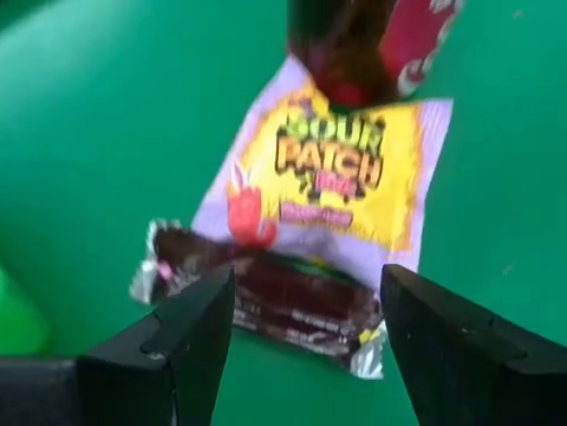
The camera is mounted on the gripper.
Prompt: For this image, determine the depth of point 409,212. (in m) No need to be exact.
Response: Roughly 0.14 metres

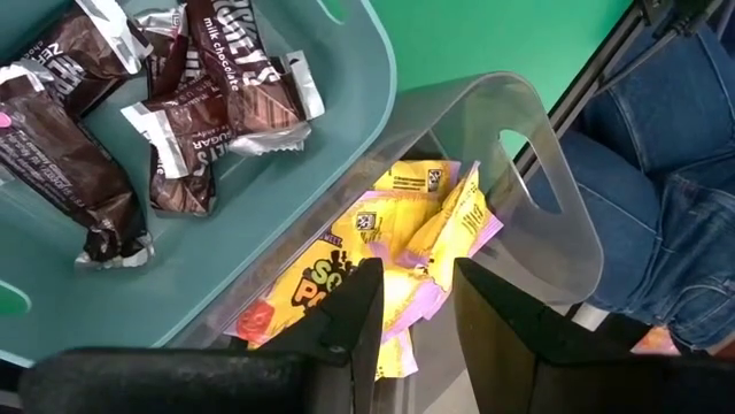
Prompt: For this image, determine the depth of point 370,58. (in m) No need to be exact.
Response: Roughly 0.14 metres

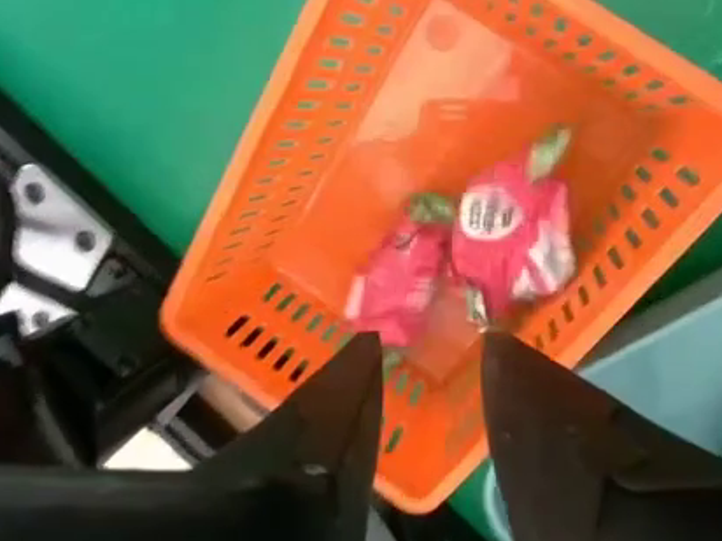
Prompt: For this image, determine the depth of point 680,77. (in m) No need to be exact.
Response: Roughly 0.13 metres

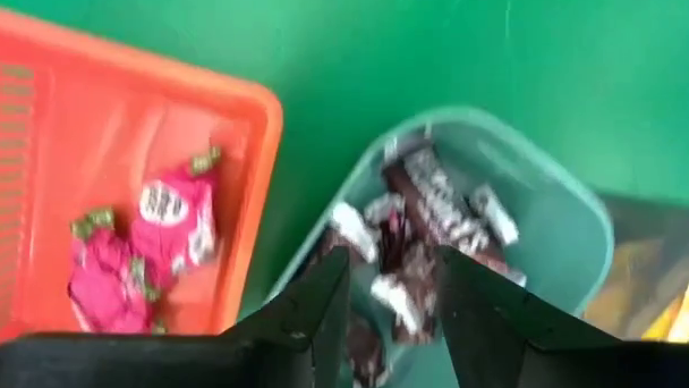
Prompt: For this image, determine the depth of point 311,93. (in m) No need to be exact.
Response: Roughly 0.17 metres

